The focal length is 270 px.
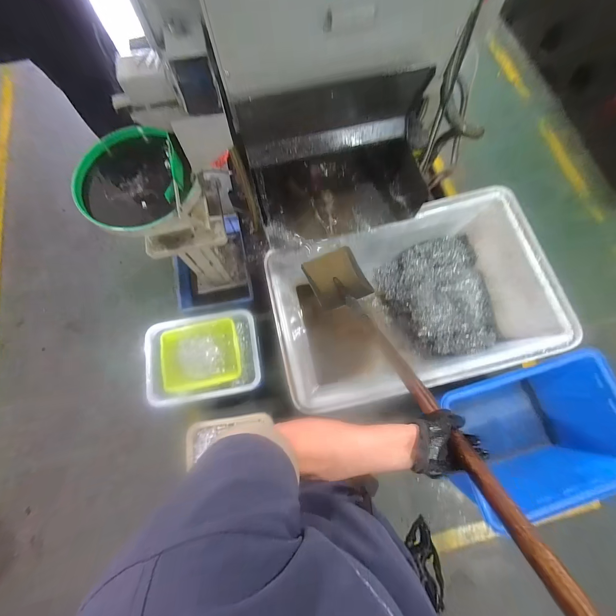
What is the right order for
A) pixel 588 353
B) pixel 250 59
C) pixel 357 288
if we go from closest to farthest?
pixel 250 59
pixel 357 288
pixel 588 353

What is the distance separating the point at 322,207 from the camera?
3.459 ft

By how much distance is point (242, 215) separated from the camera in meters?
1.259

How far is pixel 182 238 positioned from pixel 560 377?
65.26 inches

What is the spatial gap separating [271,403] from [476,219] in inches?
49.23

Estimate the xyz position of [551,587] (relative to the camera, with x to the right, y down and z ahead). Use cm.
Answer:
(29.5, 34.0, 33.0)

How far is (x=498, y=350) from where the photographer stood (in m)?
1.092

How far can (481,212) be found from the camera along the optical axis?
3.944 ft

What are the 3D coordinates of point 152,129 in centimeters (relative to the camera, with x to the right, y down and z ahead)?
(-45.9, -52.6, 80.2)

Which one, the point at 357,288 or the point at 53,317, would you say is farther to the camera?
the point at 53,317

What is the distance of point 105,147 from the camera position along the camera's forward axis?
0.843m

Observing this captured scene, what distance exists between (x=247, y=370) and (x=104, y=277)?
96.3cm

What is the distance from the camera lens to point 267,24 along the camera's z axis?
0.626 metres

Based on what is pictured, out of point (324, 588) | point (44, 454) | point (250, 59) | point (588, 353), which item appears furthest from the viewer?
point (44, 454)

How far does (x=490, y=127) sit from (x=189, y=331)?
2.543 metres

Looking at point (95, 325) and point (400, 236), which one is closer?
point (400, 236)

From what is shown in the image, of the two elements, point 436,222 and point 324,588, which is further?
point 436,222

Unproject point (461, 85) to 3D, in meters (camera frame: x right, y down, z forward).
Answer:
(0.743, -1.075, 1.312)

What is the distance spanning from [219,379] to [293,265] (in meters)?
0.628

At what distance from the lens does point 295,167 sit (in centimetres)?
116.5

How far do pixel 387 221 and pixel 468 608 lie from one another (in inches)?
63.14

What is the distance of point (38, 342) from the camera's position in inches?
51.79

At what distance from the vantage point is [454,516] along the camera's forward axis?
1.207m
